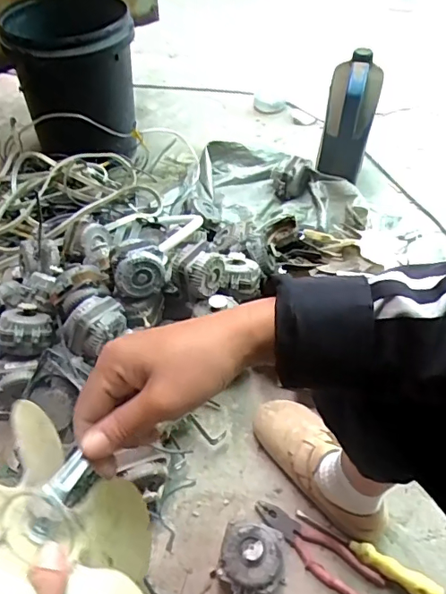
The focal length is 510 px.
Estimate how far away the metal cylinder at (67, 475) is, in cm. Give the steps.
Edge pixels: (88, 462), (53, 504)
Physical span ≈ 3.3 cm
Span in pixels = √((88 − 53)² + (504 − 462)²) = 55 px
Depth = focal length × physical span / span in pixels = 510 × 3.3 / 55 = 30.6 cm
